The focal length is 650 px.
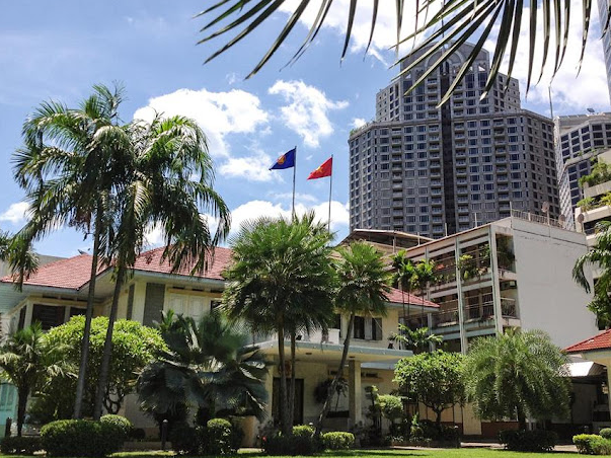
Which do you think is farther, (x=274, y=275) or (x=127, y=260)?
(x=274, y=275)

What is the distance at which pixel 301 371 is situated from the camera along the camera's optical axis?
109ft

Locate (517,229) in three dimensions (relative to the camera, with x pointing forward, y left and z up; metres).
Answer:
(52.49, -17.20, -0.04)

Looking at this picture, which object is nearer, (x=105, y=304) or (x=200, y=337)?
(x=200, y=337)

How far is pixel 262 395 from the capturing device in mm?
22510

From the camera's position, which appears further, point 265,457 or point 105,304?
point 105,304

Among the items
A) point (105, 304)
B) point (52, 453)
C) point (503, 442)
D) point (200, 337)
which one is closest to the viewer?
point (52, 453)

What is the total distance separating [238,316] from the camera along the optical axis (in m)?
23.7

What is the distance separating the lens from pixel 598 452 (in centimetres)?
2400

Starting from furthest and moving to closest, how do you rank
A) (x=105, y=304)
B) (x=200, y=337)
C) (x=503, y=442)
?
(x=105, y=304) → (x=503, y=442) → (x=200, y=337)

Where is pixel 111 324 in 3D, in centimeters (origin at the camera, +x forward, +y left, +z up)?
(2005, 592, -293)

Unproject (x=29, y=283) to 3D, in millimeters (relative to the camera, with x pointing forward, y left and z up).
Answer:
(30658, 12870, -2531)

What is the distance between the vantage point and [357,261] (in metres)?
26.4

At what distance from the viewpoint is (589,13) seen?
200cm

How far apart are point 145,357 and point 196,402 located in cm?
305

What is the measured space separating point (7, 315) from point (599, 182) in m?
47.1

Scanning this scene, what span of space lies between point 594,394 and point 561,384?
18.2 m

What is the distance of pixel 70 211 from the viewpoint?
20.2 meters

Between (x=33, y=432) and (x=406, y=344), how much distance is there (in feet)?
99.1

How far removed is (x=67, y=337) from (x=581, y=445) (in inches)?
779

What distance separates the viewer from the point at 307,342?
1114 inches

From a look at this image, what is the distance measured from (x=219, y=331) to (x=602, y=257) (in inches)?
565

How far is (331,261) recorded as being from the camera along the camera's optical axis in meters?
25.1
